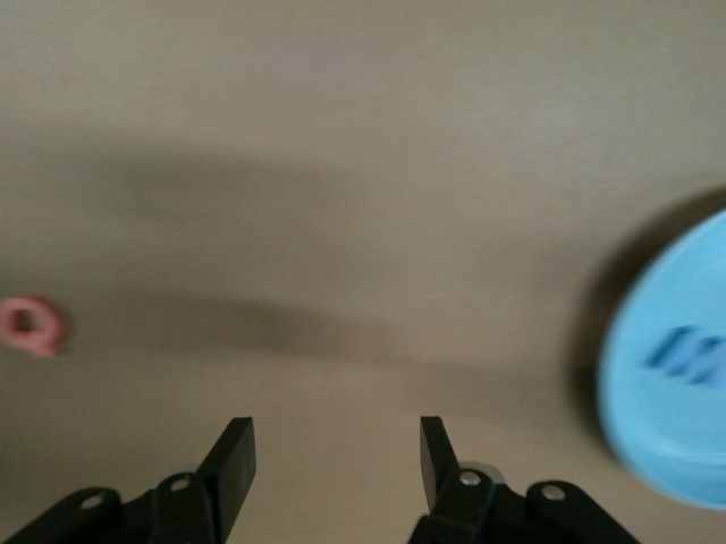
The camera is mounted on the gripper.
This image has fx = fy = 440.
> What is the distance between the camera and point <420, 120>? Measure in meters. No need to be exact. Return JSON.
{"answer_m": 0.22}
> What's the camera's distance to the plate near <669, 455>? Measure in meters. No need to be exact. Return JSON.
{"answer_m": 0.27}
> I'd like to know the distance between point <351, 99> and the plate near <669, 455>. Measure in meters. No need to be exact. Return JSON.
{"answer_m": 0.28}
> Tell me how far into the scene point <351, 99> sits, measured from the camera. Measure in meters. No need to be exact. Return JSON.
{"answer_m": 0.22}
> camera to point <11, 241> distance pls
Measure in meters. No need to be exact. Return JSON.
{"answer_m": 0.24}
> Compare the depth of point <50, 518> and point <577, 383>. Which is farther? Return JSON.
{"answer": "point <577, 383>"}
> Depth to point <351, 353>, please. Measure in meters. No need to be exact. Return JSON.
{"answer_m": 0.26}
